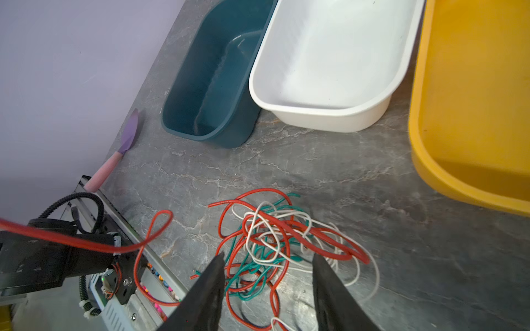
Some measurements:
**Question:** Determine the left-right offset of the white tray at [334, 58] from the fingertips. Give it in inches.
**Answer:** Right 4 in.

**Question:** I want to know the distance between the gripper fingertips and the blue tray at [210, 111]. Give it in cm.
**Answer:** 31 cm.

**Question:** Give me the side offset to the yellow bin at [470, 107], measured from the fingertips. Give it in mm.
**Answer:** Right 190 mm.

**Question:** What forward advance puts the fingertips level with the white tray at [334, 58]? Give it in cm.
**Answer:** 23 cm.

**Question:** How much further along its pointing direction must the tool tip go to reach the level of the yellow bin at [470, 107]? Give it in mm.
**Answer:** 111 mm.

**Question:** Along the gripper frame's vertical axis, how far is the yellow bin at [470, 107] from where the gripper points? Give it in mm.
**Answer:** Up 50 mm.

